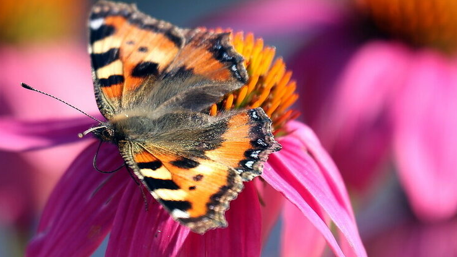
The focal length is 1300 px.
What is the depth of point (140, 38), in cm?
27.0
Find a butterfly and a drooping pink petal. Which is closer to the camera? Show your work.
Butterfly: at (176, 111), depth ~ 26.2 cm
Drooping pink petal: at (329, 202), depth ~ 23.3 cm
Comparison: 23.3 < 26.2
Closer: drooping pink petal
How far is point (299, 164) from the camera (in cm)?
24.2
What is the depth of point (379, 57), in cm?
33.3
